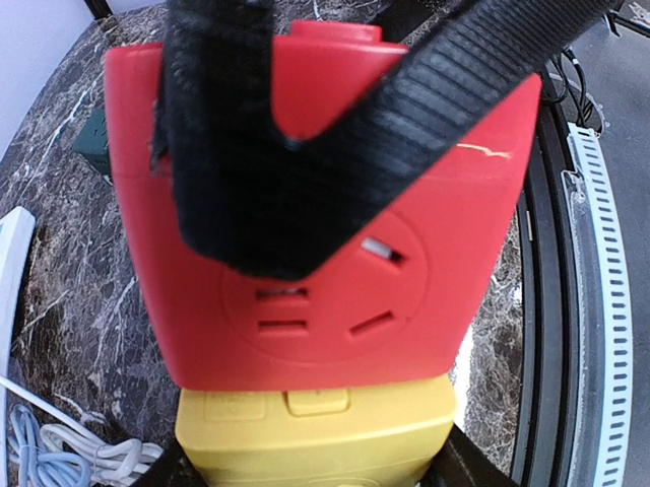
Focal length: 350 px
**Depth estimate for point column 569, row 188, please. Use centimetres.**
27.8 cm

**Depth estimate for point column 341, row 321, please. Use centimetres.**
5.3 cm

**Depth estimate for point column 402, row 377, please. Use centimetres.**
6.2 cm

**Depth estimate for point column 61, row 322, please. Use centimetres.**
28.0 cm

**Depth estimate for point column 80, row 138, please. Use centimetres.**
29.0 cm

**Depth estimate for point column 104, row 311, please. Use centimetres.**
28.0 cm

